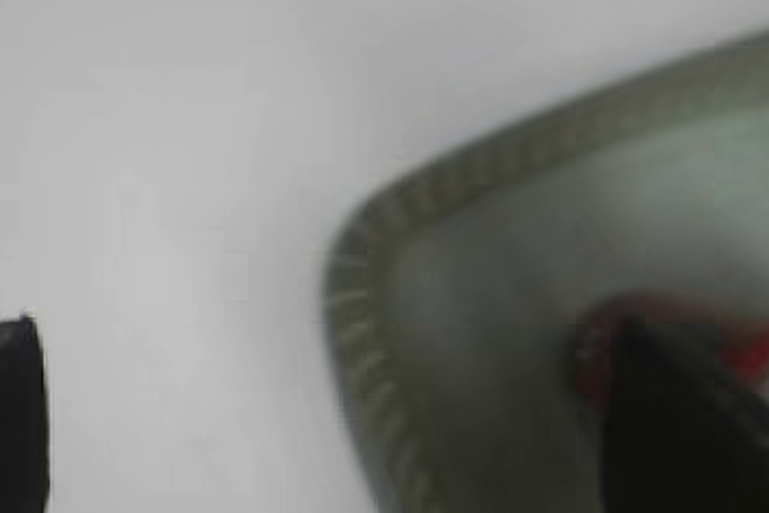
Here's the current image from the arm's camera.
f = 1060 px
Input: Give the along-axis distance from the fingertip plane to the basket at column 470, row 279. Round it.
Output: ~22 cm.
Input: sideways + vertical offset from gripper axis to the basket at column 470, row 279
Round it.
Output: Right by 5 cm; down by 10 cm.
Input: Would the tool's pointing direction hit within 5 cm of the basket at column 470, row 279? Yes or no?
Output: No.
